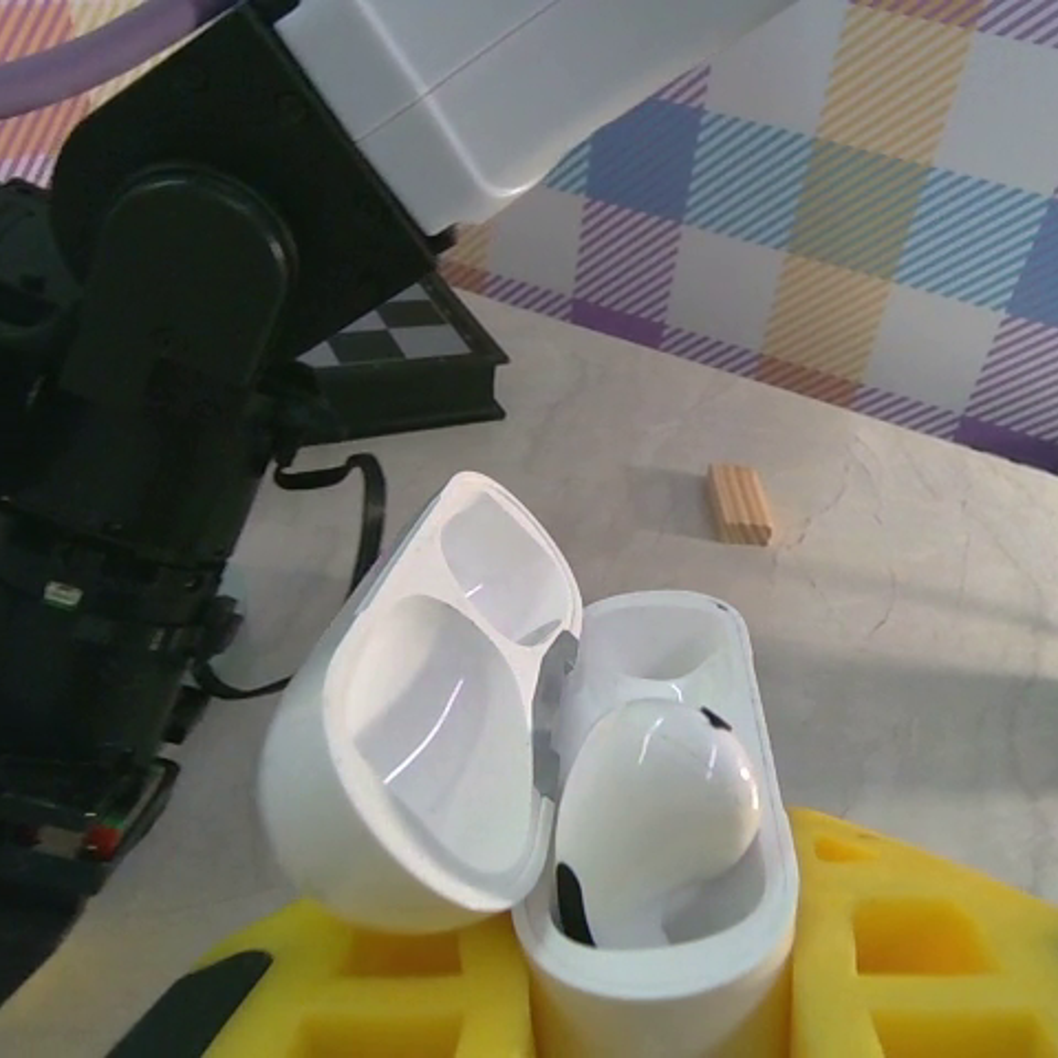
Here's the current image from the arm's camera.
open gripper how much for the small wooden block?
A. 0.032 m
B. 0.018 m
A
The small wooden block and the white pebble-shaped charging case: which is further from the camera?
A. the small wooden block
B. the white pebble-shaped charging case
A
In three-dimensional space, how far apart are the small wooden block @ (739, 503) and the white pebble-shaped charging case @ (671, 926)?
A. 0.650 m
B. 0.442 m
C. 1.406 m
D. 0.956 m
B
